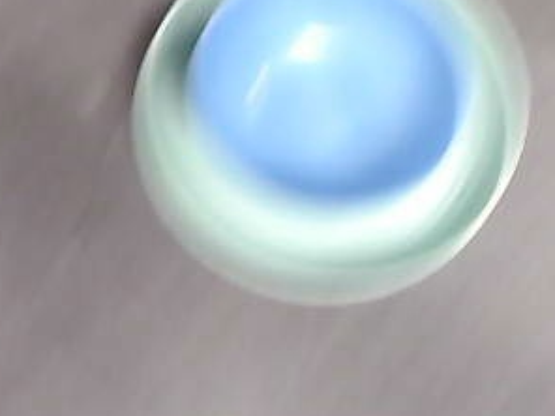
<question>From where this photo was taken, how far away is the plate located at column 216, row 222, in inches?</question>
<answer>17.9 in</answer>
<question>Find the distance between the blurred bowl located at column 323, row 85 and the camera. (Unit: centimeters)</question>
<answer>46.8 cm</answer>
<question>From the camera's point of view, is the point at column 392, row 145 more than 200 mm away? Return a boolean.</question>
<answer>True</answer>
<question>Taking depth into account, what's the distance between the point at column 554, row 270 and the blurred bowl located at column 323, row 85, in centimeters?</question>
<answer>15.8 cm</answer>
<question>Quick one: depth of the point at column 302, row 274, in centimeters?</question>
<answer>45.3 cm</answer>
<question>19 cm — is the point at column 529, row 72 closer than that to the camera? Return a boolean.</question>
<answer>False</answer>
